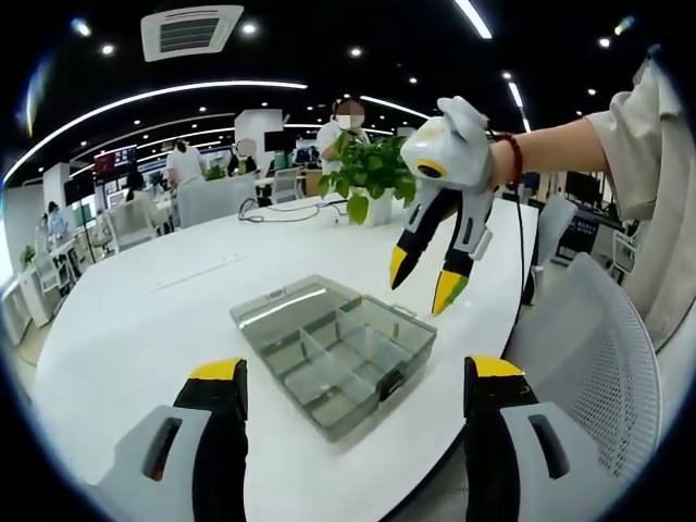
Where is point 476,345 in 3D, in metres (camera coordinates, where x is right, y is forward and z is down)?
(0.166, 0.262, 0.115)

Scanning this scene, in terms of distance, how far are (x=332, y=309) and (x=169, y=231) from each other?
8.083 ft

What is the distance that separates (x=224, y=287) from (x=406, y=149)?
0.412m

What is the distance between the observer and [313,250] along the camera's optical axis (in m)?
0.569

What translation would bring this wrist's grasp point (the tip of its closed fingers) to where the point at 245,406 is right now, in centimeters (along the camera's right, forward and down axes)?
(-5.4, -3.4, 0.9)

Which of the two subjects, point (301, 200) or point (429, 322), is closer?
point (429, 322)

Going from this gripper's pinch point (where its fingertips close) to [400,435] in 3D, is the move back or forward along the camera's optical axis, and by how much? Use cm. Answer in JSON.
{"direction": "forward", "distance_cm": 4.9}

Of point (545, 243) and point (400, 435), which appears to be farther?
point (545, 243)

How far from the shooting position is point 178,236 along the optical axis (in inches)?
29.93

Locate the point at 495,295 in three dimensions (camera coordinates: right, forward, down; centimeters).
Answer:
(26.1, 36.2, 6.5)

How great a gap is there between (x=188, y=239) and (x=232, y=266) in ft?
1.349

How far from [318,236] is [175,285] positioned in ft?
1.379

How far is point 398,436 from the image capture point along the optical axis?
0.163 meters

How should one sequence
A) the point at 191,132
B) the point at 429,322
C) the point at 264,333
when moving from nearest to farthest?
the point at 264,333 < the point at 429,322 < the point at 191,132

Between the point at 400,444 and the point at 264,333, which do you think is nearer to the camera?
the point at 400,444

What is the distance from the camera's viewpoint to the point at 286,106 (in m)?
4.706

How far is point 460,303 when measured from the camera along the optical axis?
0.349 metres

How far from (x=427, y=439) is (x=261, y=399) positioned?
0.174 metres

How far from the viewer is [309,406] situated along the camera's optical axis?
197mm

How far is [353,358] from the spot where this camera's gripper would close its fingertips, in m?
0.156

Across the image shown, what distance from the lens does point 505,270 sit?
44.7cm

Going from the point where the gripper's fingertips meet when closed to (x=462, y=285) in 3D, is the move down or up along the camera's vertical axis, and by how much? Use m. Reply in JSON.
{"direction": "up", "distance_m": 0.035}

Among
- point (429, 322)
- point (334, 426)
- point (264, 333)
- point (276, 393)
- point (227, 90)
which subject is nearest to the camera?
point (334, 426)

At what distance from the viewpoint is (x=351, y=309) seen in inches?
11.65

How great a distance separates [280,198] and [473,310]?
9.661ft

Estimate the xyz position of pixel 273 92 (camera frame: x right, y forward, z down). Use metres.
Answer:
(-1.837, 3.999, -3.835)

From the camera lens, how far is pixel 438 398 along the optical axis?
0.650 ft
